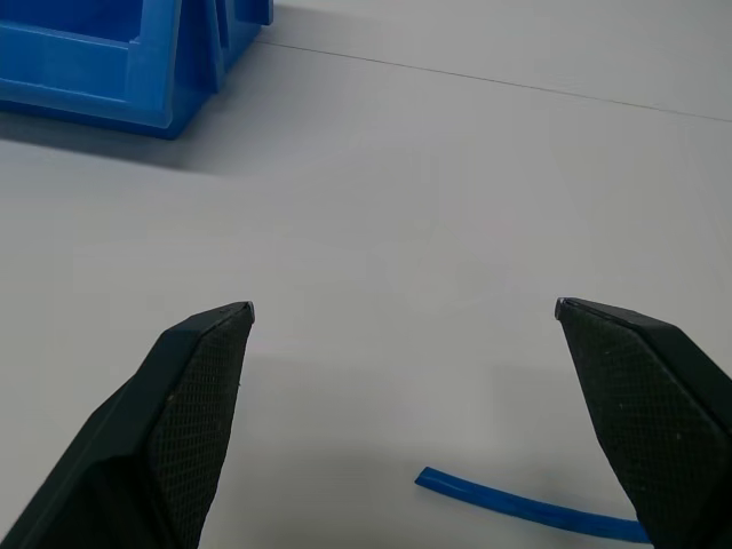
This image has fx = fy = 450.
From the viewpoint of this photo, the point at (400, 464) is thirteen centimetres away.
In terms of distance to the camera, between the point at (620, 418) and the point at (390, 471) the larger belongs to the point at (390, 471).
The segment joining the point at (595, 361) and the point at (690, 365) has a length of two centimetres.
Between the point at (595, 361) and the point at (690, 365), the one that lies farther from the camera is the point at (595, 361).
